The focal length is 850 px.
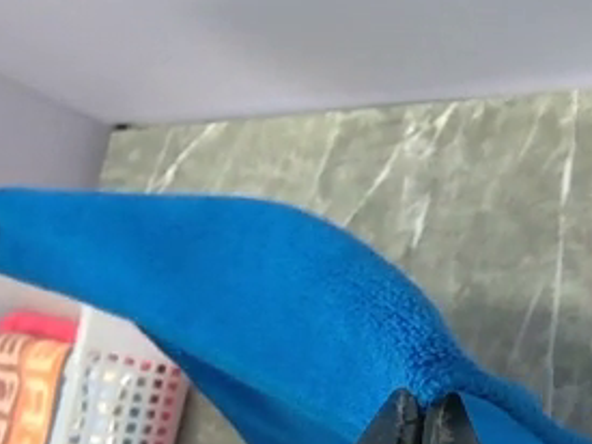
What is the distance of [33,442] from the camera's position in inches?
27.31

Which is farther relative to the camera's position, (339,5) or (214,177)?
(214,177)

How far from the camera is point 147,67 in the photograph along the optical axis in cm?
65.6

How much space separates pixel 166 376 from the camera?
1.955 ft

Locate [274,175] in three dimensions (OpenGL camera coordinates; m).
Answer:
(-0.014, 0.032, -0.619)

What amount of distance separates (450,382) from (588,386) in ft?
0.84

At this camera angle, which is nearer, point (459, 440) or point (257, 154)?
point (459, 440)

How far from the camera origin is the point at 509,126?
454mm

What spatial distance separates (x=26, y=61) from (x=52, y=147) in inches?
5.32

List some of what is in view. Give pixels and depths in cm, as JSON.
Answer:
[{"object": "towel", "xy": [246, 298], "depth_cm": 20.6}]

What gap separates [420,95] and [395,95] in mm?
21

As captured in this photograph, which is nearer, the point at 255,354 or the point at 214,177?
the point at 255,354

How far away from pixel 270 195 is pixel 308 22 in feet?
0.56

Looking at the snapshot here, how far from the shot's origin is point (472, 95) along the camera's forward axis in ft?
1.59

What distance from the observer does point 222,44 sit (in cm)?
54.5

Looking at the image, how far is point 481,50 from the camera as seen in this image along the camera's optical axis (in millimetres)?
428

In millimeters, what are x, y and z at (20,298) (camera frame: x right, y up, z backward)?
(-243, -71, -812)

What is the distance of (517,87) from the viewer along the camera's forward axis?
455mm
